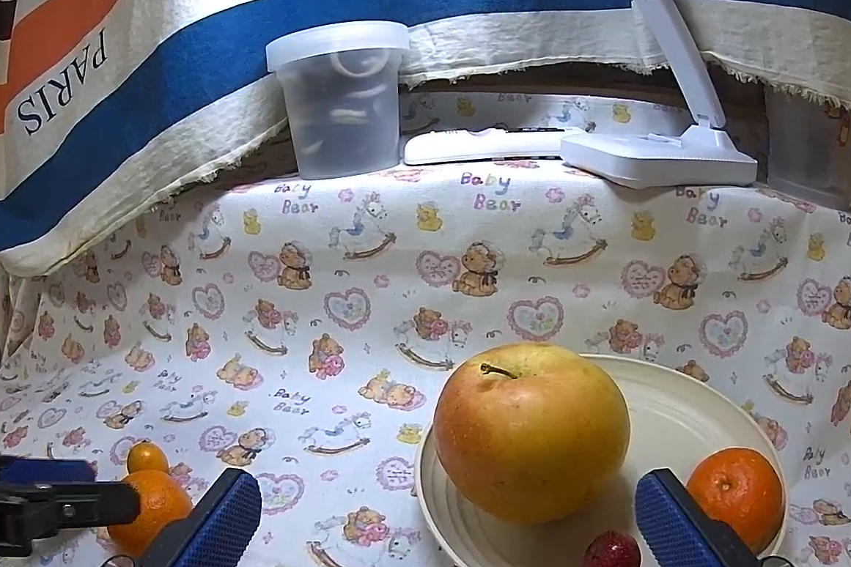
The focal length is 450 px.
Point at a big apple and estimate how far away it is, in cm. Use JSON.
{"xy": [532, 433], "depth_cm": 16.5}
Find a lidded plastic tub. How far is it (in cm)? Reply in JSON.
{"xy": [341, 99], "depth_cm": 26.2}
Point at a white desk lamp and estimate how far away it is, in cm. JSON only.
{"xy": [659, 149], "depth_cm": 23.0}
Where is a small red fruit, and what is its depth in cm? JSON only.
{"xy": [610, 562], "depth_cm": 15.6}
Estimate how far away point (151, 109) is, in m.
0.238
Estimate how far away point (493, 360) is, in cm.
20.1
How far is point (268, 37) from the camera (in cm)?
26.1
